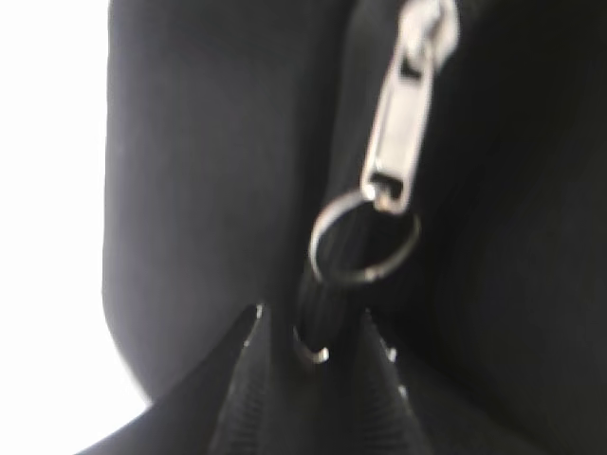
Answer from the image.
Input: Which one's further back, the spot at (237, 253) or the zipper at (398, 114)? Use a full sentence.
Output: Between the spot at (237, 253) and the zipper at (398, 114), the more distant from the lens is the spot at (237, 253).
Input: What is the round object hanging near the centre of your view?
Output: A metal ring
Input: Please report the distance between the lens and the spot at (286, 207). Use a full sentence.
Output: The spot at (286, 207) has a depth from the camera of 11.3 cm.
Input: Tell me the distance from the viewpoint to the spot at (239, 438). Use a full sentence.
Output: The distance from the camera to the spot at (239, 438) is 7.6 cm.
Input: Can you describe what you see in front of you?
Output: I see a blurry close-up of a black item with a silver zipper pull that has a metal ring hanging from it. My two dark gripper fingers reach in from the bottom edge, and the area on the left is bright white.
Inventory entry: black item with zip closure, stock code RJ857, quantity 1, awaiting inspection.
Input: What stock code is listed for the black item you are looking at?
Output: RJ857
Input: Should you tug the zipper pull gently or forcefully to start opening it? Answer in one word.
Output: Gently
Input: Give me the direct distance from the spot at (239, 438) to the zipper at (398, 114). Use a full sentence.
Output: In the real scene, the spot at (239, 438) and the zipper at (398, 114) are separated by 6.0 cm, point to point.
